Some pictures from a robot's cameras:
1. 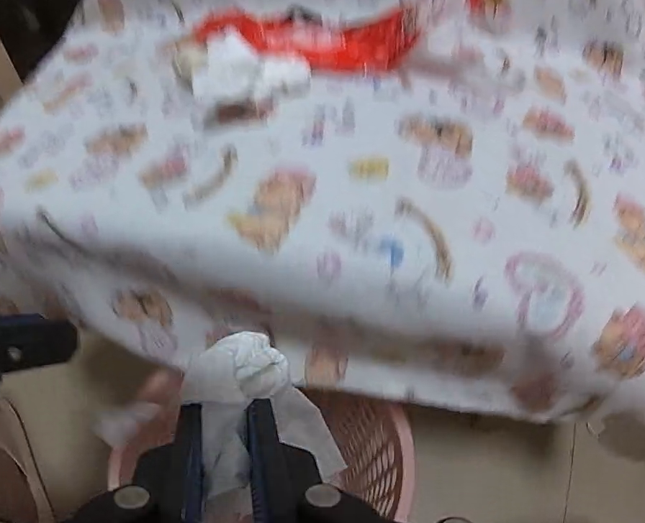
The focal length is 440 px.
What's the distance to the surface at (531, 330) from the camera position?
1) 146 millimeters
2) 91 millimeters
1) 146 millimeters
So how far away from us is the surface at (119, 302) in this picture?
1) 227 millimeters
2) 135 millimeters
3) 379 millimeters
1) 227 millimeters
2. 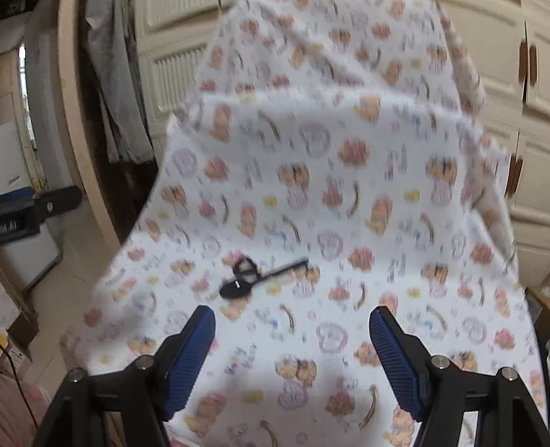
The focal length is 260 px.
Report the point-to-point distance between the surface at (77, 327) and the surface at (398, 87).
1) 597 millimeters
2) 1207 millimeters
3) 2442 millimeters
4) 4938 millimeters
1) 597 millimeters
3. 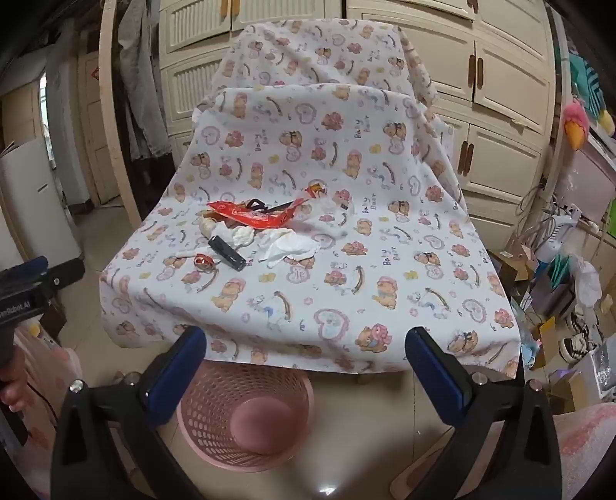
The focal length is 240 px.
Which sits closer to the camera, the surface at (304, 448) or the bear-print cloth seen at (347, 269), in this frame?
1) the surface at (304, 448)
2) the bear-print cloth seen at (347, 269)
2) the bear-print cloth seen at (347, 269)
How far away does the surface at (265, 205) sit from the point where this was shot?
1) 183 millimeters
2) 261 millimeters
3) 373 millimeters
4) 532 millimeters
3) 373 millimeters
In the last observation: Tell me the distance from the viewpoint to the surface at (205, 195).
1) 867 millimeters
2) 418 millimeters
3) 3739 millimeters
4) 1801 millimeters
2) 418 millimeters
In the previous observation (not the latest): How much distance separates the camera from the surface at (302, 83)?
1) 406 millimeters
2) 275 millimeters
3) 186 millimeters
1) 406 millimeters
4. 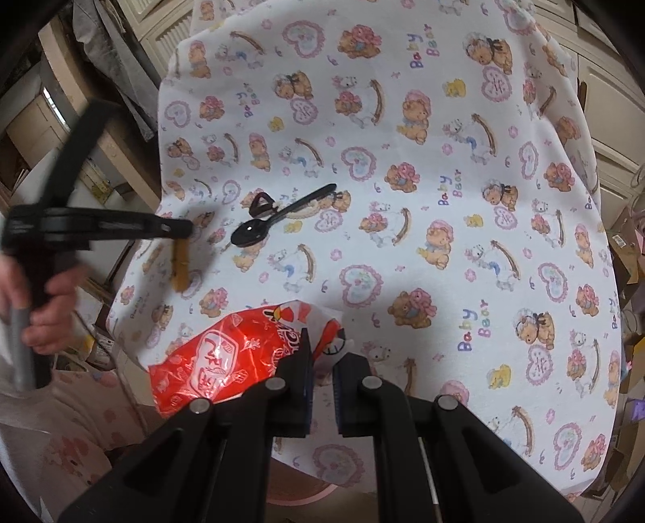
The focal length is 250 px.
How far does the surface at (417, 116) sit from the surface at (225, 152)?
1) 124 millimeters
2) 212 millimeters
2) 212 millimeters
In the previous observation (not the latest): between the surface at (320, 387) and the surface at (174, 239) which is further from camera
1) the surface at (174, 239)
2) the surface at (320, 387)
2) the surface at (320, 387)
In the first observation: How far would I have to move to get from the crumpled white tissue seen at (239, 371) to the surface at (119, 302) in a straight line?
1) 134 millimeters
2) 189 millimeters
1) 134 millimeters
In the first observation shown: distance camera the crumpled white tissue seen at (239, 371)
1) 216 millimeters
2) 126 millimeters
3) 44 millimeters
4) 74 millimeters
2) 126 millimeters
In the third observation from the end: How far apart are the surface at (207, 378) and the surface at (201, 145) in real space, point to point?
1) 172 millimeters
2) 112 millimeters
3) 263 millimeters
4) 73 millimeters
3) 263 millimeters
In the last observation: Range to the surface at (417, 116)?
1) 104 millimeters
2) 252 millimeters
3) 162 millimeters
3) 162 millimeters
